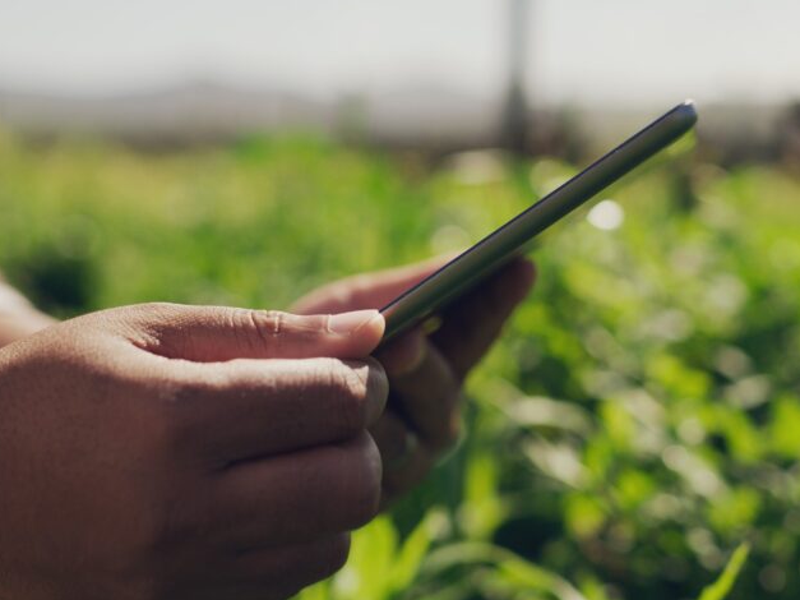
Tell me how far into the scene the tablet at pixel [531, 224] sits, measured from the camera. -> 40.7 cm.
